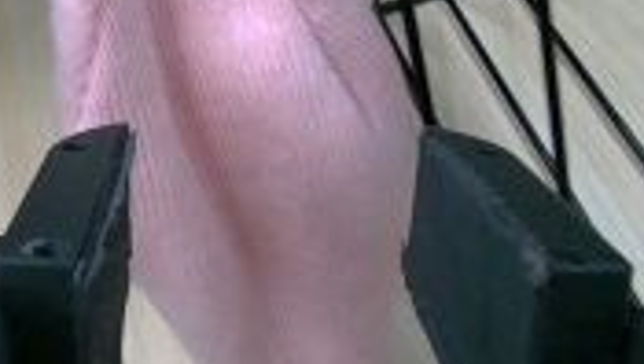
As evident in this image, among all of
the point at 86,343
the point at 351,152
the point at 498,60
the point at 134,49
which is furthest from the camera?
the point at 498,60

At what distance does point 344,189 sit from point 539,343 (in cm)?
8.8

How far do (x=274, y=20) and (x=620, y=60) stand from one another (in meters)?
0.230

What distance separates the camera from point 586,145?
321 mm

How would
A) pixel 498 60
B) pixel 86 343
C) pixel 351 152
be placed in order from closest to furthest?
pixel 86 343, pixel 351 152, pixel 498 60

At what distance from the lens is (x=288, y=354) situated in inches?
7.33

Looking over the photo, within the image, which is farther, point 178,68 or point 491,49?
point 491,49

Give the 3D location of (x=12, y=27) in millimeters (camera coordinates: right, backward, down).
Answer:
(-154, -379, -77)

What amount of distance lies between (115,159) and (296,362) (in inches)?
4.24

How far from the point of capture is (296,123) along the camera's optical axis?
0.155m

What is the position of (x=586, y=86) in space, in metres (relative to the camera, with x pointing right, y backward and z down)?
(0.103, -0.335, -0.039)

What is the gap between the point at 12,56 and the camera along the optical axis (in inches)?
14.52

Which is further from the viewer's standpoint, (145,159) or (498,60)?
(498,60)

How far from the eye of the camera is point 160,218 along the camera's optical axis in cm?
15.0

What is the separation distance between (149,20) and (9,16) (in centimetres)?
27.5

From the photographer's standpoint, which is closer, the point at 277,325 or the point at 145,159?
the point at 145,159

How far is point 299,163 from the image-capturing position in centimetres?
15.9

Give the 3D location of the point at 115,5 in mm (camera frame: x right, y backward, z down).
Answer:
(-36, -135, -31)

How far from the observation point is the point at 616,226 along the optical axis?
0.994ft

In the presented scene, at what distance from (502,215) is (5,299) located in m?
0.049

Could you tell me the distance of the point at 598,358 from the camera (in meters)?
0.079

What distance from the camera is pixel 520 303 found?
7.9 cm
